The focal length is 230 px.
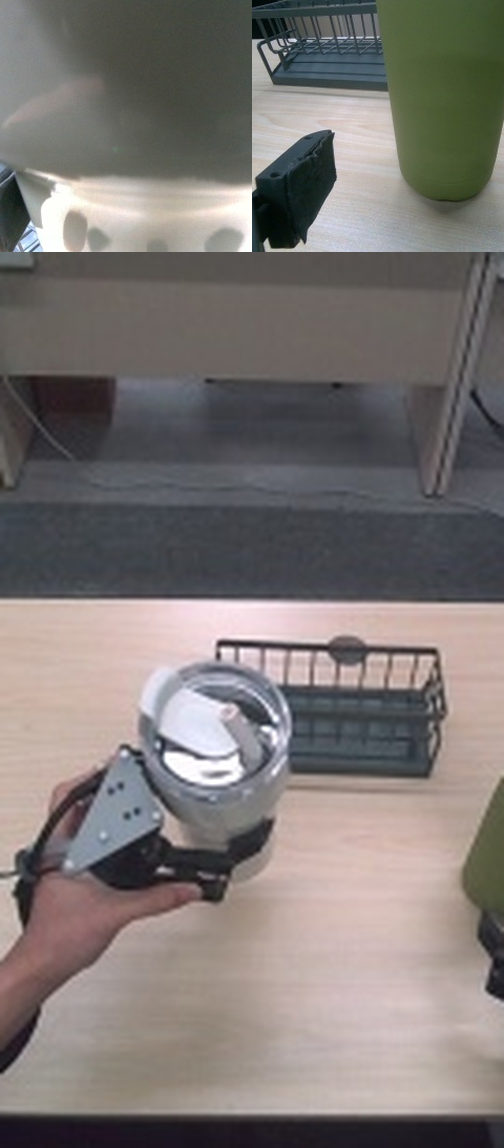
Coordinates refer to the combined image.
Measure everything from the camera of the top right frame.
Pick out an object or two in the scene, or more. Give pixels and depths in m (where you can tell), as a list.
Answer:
- basket (320, 47)
- bottle (446, 95): 0.109 m

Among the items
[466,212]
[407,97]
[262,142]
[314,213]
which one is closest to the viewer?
[314,213]

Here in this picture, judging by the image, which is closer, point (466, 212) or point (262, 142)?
point (466, 212)

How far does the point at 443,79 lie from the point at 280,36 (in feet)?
1.096

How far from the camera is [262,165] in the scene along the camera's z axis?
21.8cm

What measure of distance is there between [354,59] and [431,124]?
250 mm

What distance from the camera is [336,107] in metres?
0.285

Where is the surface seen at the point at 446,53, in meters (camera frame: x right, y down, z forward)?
(0.030, -0.032, 0.098)

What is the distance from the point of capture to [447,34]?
3.68 inches

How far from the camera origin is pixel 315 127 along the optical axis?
256mm

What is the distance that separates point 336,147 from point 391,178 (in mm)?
68

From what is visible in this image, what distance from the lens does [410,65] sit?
0.357 ft

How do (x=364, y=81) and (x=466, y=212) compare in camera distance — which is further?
(x=364, y=81)

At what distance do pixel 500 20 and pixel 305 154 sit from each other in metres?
0.092

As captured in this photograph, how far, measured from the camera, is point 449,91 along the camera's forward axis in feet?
0.354

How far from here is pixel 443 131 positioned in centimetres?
12.2

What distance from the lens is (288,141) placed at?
0.795ft

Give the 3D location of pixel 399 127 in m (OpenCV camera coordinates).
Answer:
(0.014, 0.001, 0.141)
